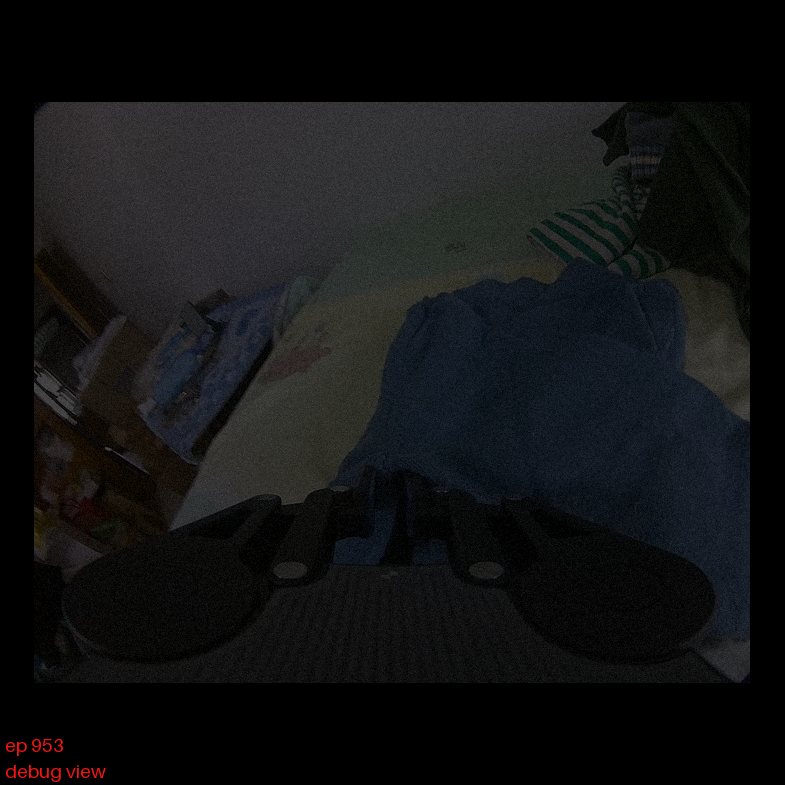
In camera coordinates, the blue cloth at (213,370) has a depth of 0.611 meters.
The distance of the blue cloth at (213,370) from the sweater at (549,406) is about 0.631 meters.
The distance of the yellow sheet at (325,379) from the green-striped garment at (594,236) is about 0.310 meters.
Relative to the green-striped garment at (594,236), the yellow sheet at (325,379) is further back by 0.103 meters.
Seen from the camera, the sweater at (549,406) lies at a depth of 0.171 meters.
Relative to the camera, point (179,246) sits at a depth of 0.822 meters.
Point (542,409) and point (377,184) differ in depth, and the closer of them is point (542,409).
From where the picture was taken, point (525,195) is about 0.396 meters away.
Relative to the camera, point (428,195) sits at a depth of 0.503 meters.
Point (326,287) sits 0.521 meters from the camera.
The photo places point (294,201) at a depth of 0.597 meters.
